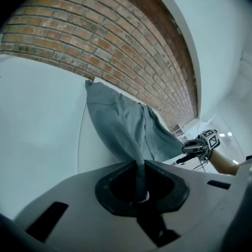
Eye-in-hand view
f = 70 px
pixel (150,74) observed depth: 550 mm
pixel (150,168) observed depth: 81 mm
pixel (177,172) observed depth: 55 mm
pixel (91,159) observed depth: 177 mm
pixel (76,167) observed depth: 147 mm
pixel (177,69) observed depth: 520 mm
estimated depth of pixel (143,66): 481 mm
